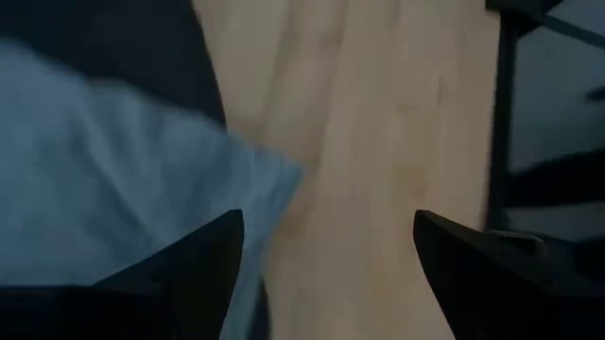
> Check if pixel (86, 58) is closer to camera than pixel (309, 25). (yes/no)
yes
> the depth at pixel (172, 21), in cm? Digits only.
21.5
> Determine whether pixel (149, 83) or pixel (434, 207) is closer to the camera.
pixel (149, 83)
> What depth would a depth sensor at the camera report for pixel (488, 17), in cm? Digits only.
28.9
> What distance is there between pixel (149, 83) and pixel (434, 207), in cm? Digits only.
23.4
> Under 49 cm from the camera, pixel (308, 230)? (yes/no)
yes
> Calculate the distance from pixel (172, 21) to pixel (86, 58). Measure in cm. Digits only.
6.1
